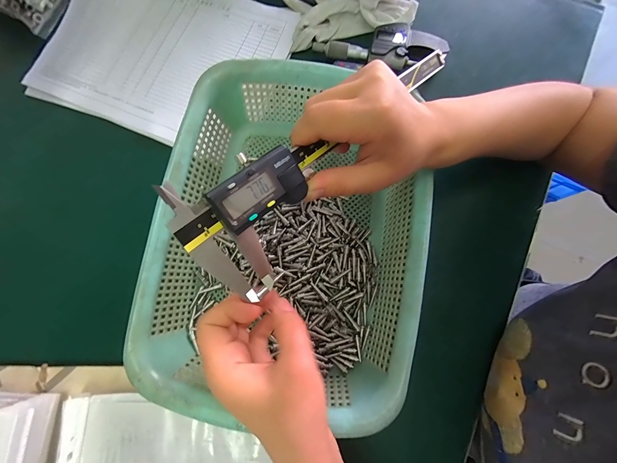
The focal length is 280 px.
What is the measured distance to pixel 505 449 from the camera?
210 mm

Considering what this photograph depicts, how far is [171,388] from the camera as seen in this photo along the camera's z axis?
0.21 metres

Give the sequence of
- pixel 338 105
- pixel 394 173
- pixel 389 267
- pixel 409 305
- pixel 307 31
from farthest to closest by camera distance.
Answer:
pixel 307 31
pixel 389 267
pixel 409 305
pixel 394 173
pixel 338 105

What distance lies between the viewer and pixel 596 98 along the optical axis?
243 millimetres

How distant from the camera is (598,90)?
244mm

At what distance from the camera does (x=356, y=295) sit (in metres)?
0.28

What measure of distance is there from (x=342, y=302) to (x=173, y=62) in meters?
0.35

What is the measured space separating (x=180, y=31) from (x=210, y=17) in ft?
0.14

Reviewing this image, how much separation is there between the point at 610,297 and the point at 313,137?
226 mm

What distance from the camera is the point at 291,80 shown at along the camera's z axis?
10.19 inches

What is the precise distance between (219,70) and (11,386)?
0.37 metres

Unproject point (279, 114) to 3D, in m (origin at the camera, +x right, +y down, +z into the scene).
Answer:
(-0.032, -0.127, 0.302)

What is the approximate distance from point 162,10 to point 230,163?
23.9 cm

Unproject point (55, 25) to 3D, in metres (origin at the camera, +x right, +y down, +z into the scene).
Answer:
(-0.321, -0.261, 0.353)

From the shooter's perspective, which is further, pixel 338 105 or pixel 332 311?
pixel 332 311

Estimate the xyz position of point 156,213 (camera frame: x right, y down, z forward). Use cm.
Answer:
(-12.6, -1.5, 23.2)

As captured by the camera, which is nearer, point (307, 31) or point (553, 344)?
point (553, 344)

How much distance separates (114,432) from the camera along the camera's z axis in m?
0.25

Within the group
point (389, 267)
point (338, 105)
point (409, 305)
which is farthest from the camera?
point (389, 267)

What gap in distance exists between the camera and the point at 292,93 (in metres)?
0.27

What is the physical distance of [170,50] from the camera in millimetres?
349

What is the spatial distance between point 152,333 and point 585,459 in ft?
1.03

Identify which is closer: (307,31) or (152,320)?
(152,320)
